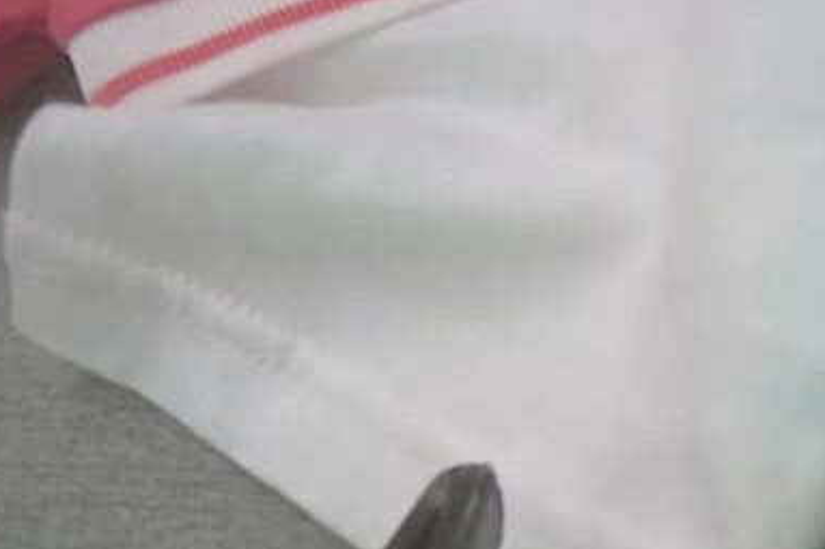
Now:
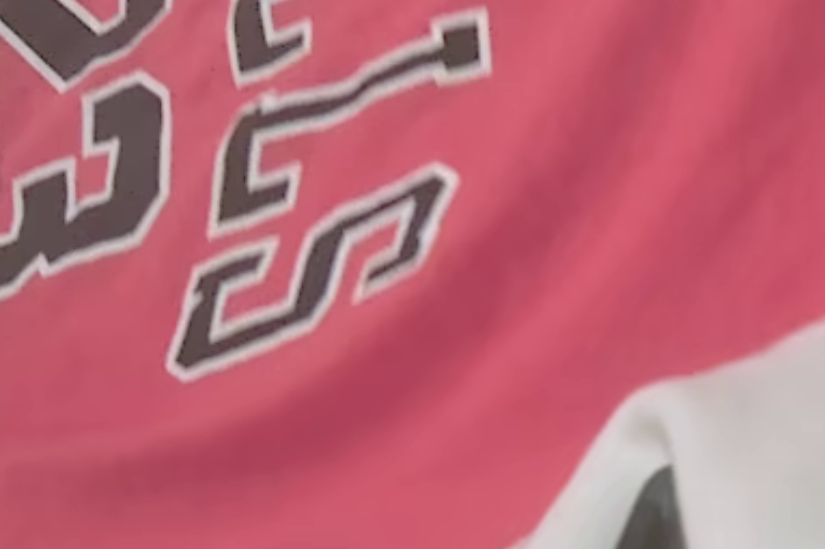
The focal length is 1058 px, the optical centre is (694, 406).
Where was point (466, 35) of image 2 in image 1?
out of view
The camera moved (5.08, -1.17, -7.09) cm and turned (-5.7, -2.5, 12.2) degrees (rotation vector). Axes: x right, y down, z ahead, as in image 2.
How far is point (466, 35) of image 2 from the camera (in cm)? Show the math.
Same point in image 1: out of view, so can't triangulate
Depth ≈ 19.7 cm
